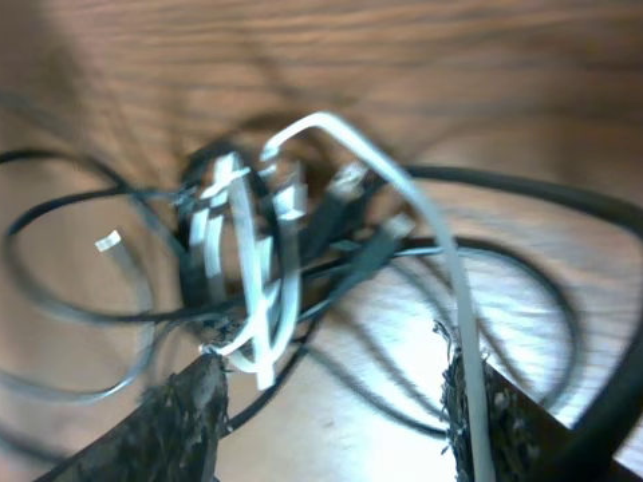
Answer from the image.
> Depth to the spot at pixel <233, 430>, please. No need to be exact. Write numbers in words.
Twenty-four centimetres.
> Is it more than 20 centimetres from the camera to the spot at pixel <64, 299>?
Yes.
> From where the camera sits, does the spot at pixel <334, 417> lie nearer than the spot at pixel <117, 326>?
Yes.
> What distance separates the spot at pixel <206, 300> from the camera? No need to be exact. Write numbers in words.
Twenty-three centimetres.
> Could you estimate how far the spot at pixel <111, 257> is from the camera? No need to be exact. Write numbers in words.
Twenty-nine centimetres.
